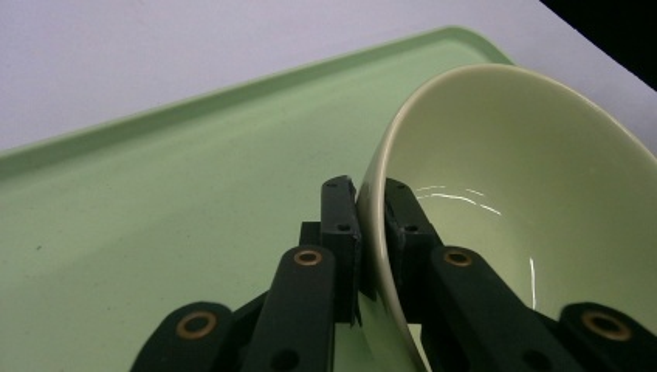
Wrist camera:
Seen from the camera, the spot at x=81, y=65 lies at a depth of 16.1cm.
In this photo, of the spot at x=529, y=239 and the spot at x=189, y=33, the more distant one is the spot at x=189, y=33.
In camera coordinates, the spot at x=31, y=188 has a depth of 12.5cm.
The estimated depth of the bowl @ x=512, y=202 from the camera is 13.9cm.
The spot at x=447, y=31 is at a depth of 26.8cm.
